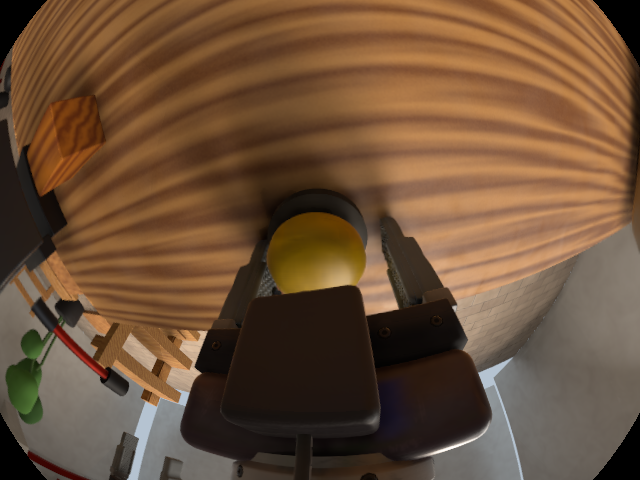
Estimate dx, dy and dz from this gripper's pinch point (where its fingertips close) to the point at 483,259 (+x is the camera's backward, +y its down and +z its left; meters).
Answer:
(-0.009, 0.015, -0.150)

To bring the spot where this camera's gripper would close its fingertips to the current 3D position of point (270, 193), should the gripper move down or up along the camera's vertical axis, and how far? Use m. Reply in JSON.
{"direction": "up", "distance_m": 0.034}

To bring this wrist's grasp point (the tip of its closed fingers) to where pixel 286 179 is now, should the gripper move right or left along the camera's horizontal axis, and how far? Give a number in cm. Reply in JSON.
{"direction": "left", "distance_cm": 2.6}

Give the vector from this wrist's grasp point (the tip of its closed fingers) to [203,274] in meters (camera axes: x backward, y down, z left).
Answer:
(-0.021, 0.028, 0.111)

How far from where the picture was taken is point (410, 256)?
10.5cm

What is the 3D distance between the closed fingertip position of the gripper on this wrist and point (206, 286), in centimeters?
12.4

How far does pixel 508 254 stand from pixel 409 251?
0.155m

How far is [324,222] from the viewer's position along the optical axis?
0.110 meters

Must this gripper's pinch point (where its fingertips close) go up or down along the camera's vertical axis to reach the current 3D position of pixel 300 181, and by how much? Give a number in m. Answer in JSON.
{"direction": "up", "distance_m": 0.040}

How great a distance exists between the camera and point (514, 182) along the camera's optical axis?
0.412 feet

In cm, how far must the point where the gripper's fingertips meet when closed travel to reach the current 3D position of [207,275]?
11.3

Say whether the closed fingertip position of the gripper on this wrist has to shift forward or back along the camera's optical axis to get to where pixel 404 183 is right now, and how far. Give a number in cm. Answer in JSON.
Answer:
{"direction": "back", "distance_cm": 2.5}

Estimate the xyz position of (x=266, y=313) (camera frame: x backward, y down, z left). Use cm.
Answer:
(-5.2, 1.9, 1.3)

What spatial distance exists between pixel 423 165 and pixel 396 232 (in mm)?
49

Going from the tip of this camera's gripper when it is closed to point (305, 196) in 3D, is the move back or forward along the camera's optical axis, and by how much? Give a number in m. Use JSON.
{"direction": "back", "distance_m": 0.029}

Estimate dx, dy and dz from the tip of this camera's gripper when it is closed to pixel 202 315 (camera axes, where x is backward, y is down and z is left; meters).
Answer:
(-0.056, 0.082, 0.138)

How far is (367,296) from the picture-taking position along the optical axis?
7.45 inches

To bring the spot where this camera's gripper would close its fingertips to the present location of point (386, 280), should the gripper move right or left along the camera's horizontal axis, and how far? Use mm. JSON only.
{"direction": "right", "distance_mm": 52}

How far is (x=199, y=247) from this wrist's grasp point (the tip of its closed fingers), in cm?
10.5

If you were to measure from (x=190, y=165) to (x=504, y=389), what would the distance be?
5382mm
